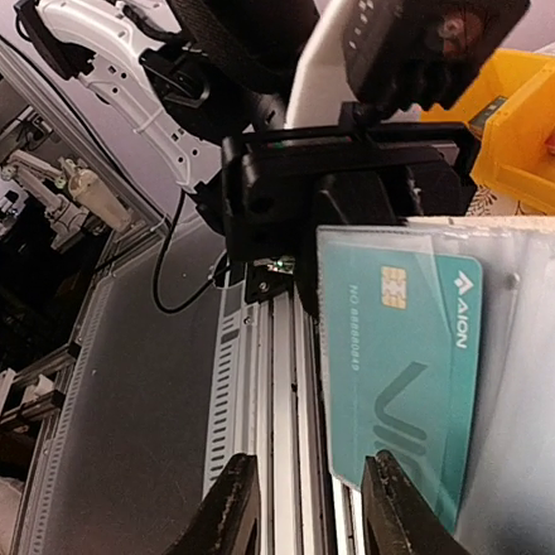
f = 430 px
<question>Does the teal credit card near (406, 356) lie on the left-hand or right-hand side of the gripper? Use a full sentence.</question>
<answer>To reach the teal credit card near (406, 356), the hand has to go right.</answer>
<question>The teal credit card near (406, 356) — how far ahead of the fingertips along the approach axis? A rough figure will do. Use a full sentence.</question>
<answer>Ignoring sideways offset, the teal credit card near (406, 356) is ahead of the fingertips along the approach axis by 1 in.</answer>
